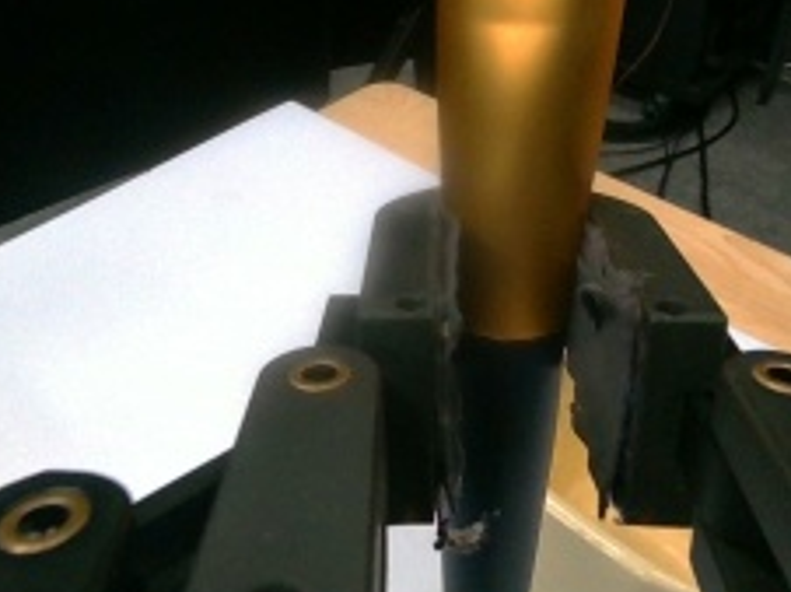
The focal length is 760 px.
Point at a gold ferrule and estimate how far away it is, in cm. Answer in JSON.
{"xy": [530, 12], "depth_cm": 7.0}
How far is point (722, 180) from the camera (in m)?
1.554
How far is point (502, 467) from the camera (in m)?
0.093
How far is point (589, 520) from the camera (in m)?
0.192
